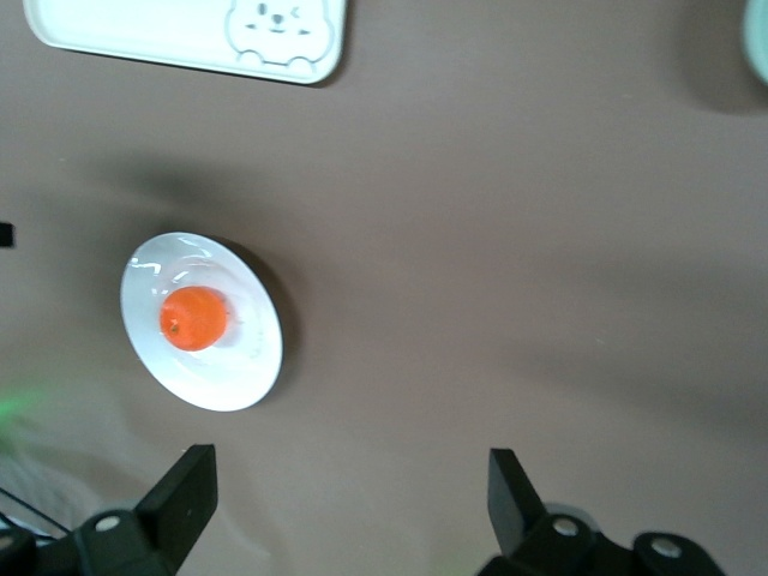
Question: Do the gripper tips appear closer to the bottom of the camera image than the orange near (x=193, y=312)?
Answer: yes

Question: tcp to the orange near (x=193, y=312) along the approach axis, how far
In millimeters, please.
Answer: roughly 351 millimeters

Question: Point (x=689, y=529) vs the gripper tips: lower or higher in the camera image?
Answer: lower

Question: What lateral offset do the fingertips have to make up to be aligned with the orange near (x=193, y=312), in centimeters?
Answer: left 19.9 centimeters

